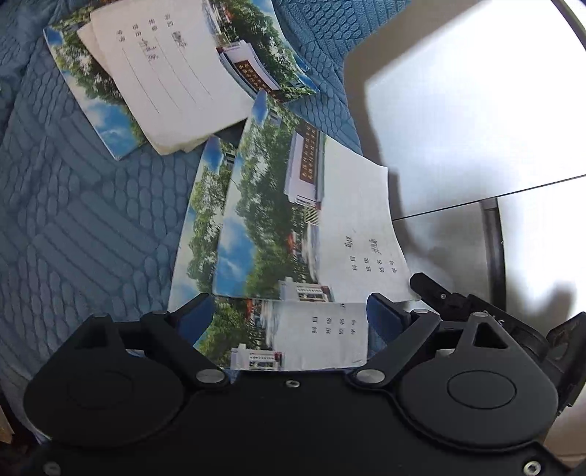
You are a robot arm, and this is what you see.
From where this photo was taken, how far away is point (195, 74), in millimeters? 200 mm.
From where this photo was taken, how far away is point (468, 71), in millimeters? 258 mm.
From where this photo was taken, how far away is point (205, 144), in millimeters? 200 mm.
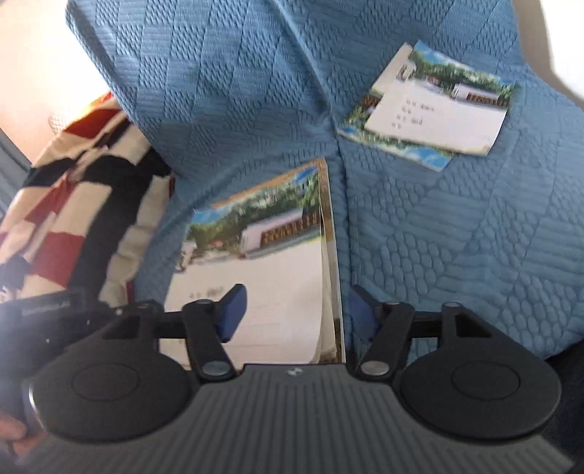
From where this photo was taken, how far away is point (482, 197), in millimeters? 203 mm.
From where this photo was taken, how far away is point (448, 274), in millimeters? 188 mm.
From where this photo was taken, how far away is point (188, 158), in millimeters? 479 mm.
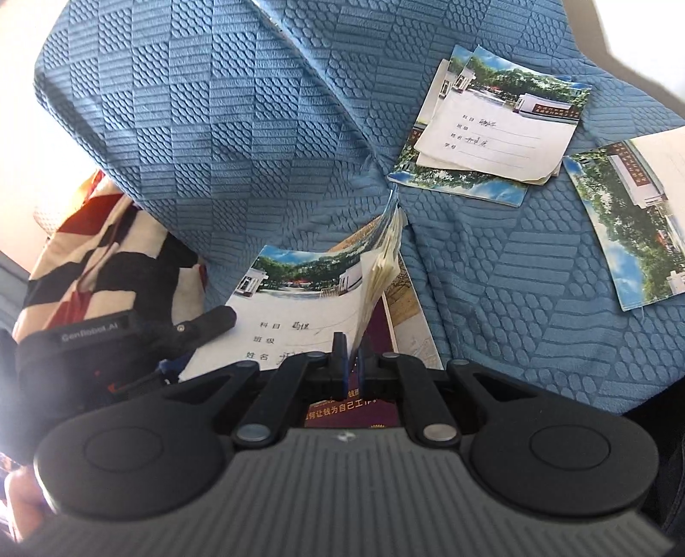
From where this photo was taken, how far away is point (355, 45), in millimeters? 290 mm.
From where this photo was taken, how far away is point (520, 68), in millimeters? 294 mm.
From where this photo was taken, how far away is point (349, 109), in millimeters? 339 mm.
